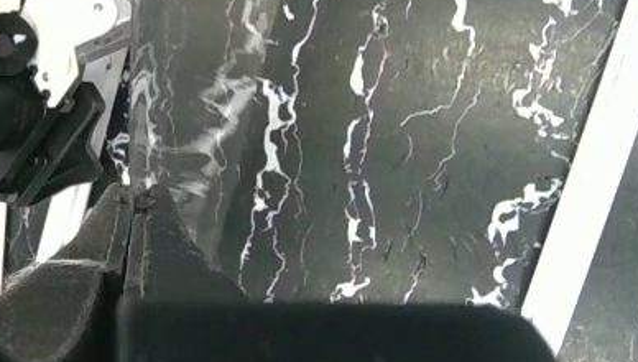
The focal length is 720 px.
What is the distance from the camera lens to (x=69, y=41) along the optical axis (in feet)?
1.22

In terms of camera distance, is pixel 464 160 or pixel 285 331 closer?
pixel 285 331

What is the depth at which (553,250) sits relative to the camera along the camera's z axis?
18.25 inches

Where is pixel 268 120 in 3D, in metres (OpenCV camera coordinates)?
(-0.036, -0.041, 0.494)

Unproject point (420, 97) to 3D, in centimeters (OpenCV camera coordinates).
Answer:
(6.2, -5.4, 47.2)

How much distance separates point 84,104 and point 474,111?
0.24m

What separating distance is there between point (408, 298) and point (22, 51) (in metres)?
0.29

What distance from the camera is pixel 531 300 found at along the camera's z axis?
0.47 m

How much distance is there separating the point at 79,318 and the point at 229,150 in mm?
431

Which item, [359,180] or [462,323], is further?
[359,180]

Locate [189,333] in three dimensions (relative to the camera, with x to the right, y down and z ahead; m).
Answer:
(-0.006, 0.007, 0.033)

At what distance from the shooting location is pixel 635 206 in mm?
455

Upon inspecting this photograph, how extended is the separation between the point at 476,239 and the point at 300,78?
0.15m

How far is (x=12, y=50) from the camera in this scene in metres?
0.38

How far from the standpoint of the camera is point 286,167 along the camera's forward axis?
494 millimetres

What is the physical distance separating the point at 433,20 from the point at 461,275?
16.1 centimetres

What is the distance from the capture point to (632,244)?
45.7 centimetres

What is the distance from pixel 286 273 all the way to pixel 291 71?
0.453 feet

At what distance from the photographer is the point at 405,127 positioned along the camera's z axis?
476mm

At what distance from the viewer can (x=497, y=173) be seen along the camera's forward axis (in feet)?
1.53

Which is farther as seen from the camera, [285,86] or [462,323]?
[285,86]
